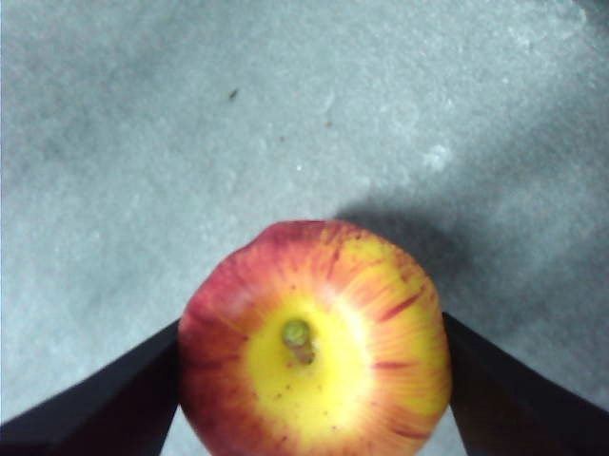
If I drew a straight line from the spot at pixel column 359, row 104 to the apple seen at column 314, row 338, how long would it be?
Options: 130 mm | 92 mm
Answer: 92 mm
distance camera the apple seen at column 314, row 338
Options: 94 mm | 143 mm
Answer: 94 mm
What's the camera's distance to the spot at pixel column 183, row 367?
Options: 193 mm | 97 mm
Answer: 97 mm
As seen in the photo, which lies farther from the camera: the spot at pixel column 54, row 115 or the spot at pixel column 308, row 190?
Options: the spot at pixel column 308, row 190 | the spot at pixel column 54, row 115
Answer: the spot at pixel column 54, row 115
So how far away from us is the spot at pixel column 5, row 49 in this picture?
Options: 186 mm | 86 mm
Answer: 186 mm
Could you estimate how far the spot at pixel column 359, row 104 is from the camera?
Options: 17 mm | 153 mm | 35 mm | 74 mm
Answer: 153 mm
